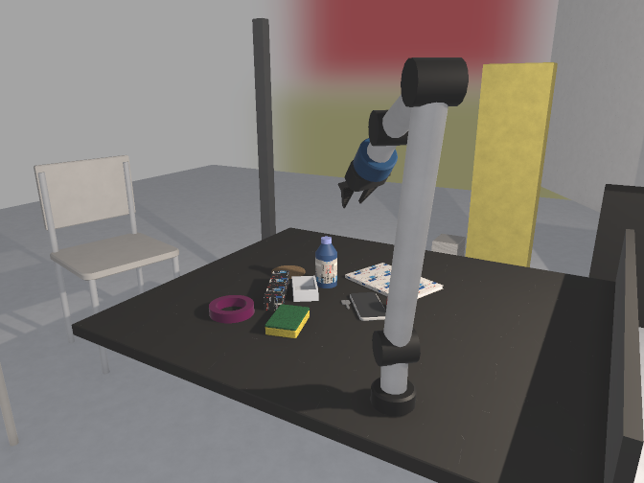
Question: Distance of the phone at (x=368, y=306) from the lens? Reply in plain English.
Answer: It's 1.24 m away.

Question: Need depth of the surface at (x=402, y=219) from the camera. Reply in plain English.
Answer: It's 0.72 m away.

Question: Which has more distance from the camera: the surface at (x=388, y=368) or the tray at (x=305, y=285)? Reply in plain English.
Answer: Looks like the tray at (x=305, y=285).

